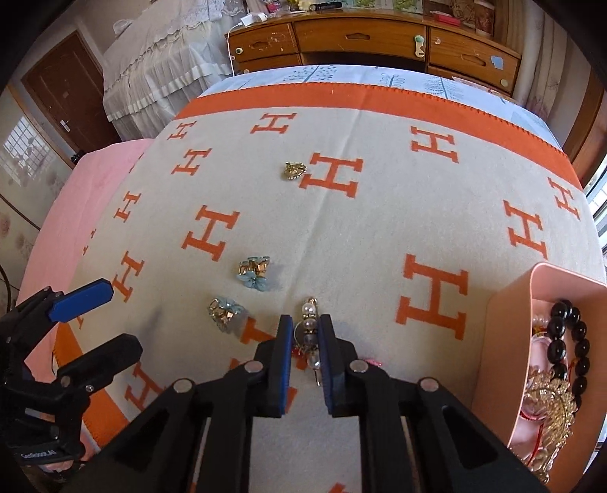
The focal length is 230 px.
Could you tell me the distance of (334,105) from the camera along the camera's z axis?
0.23 m

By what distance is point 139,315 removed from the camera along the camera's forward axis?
16.2cm

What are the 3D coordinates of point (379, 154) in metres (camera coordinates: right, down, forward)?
(0.065, -0.092, 0.179)

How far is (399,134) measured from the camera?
0.611 feet

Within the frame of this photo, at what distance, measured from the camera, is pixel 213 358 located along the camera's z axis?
0.444ft

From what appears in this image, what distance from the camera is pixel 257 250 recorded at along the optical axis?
0.16m

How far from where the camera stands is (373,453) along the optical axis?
0.04 meters

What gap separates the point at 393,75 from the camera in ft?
0.83

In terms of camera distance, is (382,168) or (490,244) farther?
(382,168)

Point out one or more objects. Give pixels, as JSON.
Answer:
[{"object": "pink box", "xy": [508, 364]}]

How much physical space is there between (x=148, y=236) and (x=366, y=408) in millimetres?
238

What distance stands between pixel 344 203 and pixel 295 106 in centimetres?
17.3

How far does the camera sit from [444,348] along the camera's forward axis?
110 millimetres

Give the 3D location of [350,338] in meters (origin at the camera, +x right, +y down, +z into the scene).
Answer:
(0.026, 0.044, 0.125)

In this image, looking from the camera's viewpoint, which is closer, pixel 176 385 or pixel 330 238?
pixel 176 385

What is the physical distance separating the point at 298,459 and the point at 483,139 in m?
0.32

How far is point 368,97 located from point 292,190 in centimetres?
17.5

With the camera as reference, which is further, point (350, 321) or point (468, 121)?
point (468, 121)
